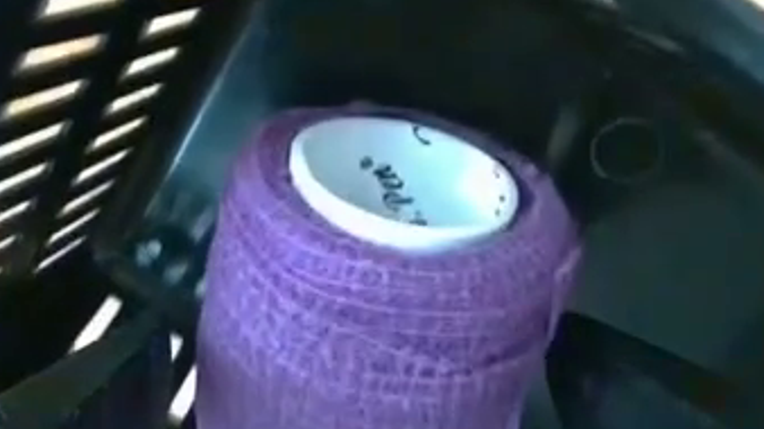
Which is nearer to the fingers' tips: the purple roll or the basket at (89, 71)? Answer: the purple roll
